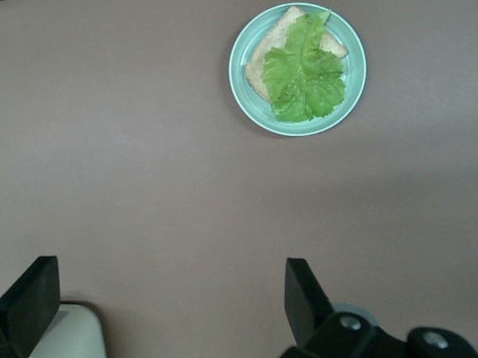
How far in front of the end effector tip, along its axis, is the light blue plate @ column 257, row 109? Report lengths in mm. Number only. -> 429
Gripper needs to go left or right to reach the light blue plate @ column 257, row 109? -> right
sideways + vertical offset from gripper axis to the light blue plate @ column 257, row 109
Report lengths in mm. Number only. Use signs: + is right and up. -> 104, 65
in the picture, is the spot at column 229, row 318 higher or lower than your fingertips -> lower
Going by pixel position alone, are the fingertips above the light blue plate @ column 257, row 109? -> no
